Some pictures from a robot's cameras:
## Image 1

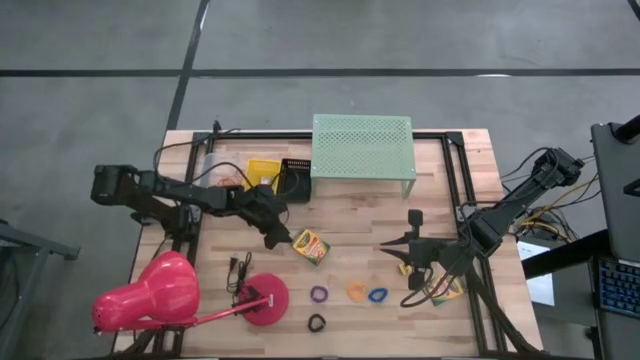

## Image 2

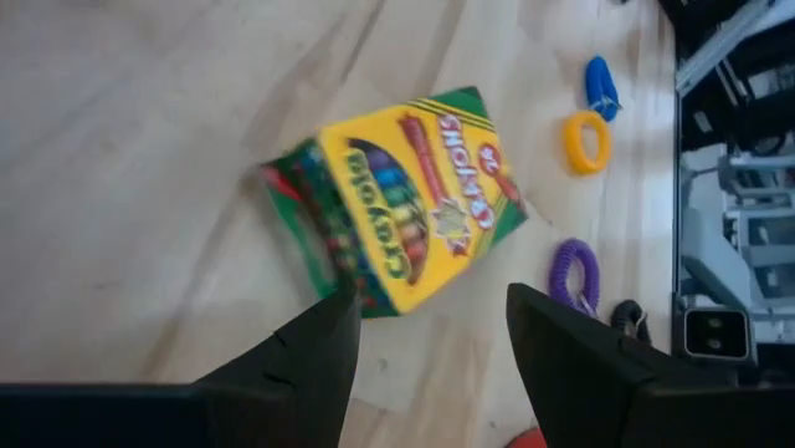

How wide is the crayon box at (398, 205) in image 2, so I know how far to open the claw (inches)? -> 2.9 inches
